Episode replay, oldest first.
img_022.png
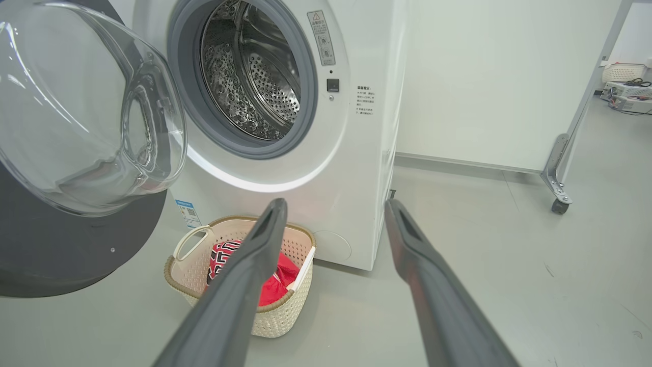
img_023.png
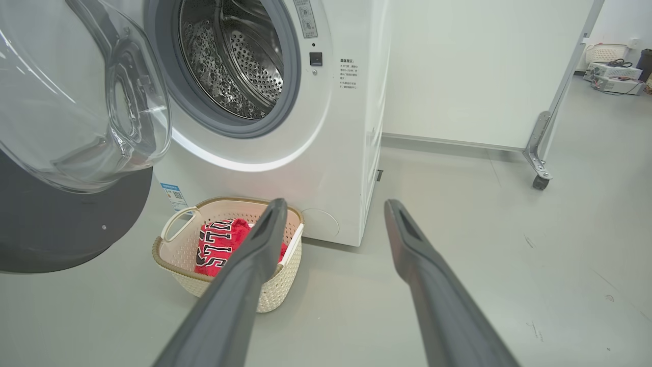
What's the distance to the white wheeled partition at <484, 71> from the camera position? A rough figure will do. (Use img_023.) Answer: 86 centimetres
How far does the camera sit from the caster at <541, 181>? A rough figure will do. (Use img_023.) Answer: 84 centimetres
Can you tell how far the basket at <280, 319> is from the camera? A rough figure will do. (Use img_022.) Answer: 47 centimetres
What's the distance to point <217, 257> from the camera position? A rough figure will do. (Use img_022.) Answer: 53 centimetres
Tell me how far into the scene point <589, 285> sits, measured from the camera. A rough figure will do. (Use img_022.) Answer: 58 centimetres
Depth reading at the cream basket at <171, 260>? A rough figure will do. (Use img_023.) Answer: 52 centimetres
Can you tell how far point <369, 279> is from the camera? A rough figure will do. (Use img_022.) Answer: 63 centimetres
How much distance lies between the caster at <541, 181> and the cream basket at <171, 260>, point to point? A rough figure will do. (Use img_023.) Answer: 113 centimetres
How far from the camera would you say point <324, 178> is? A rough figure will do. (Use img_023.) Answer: 54 centimetres
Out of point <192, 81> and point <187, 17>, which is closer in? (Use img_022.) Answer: point <187, 17>
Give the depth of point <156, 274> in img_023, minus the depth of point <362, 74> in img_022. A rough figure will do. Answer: 24 centimetres
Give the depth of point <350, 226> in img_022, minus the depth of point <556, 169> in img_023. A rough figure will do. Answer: -38 centimetres
